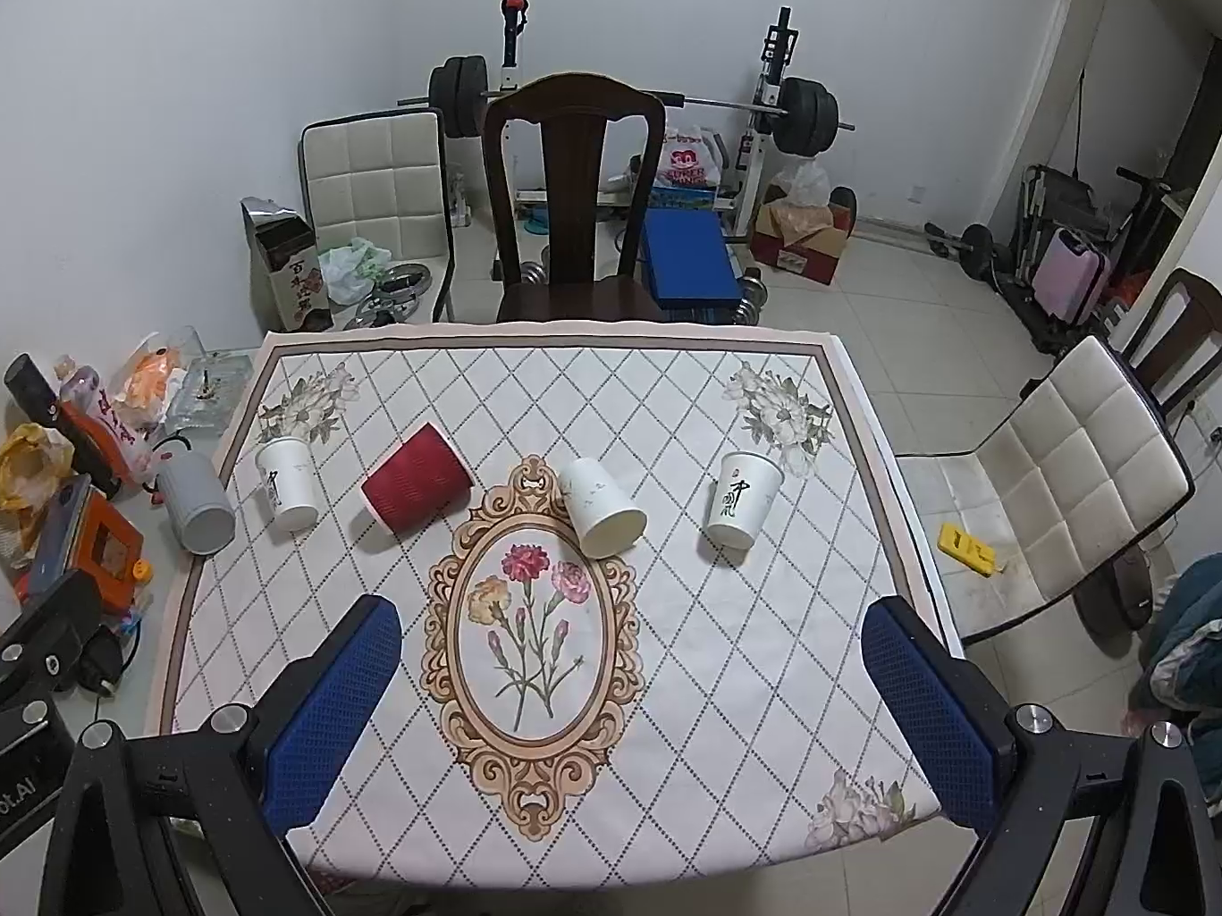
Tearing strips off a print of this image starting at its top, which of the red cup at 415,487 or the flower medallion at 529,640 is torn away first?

The red cup.

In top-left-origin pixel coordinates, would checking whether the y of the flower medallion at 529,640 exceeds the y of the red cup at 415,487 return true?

Yes.

